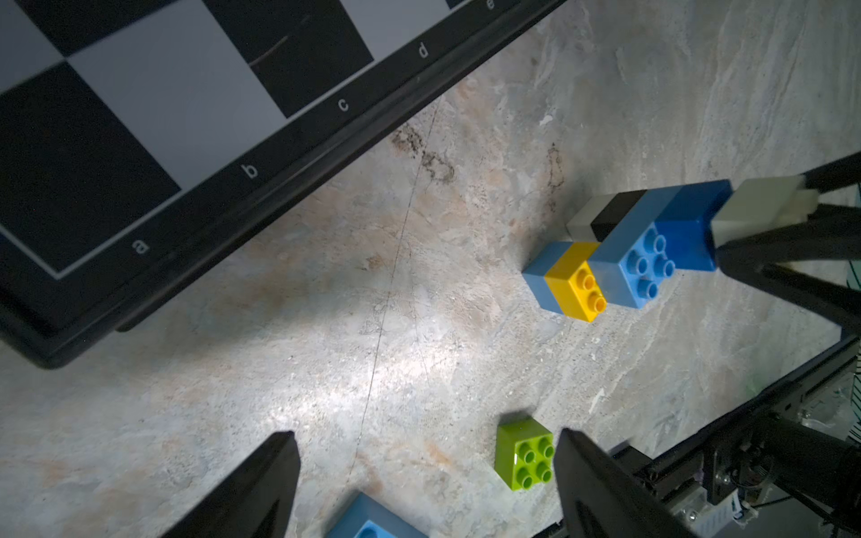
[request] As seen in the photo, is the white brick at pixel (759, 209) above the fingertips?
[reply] Yes.
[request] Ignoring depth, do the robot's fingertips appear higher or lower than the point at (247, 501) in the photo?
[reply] In the photo, the robot's fingertips appear higher than the point at (247, 501).
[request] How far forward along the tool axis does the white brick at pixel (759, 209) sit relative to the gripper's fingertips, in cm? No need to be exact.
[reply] 8 cm or so.
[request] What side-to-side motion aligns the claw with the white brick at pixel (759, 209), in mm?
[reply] It comes to 157 mm right.
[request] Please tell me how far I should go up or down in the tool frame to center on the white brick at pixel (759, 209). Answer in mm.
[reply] It's 50 mm up in the gripper's frame.
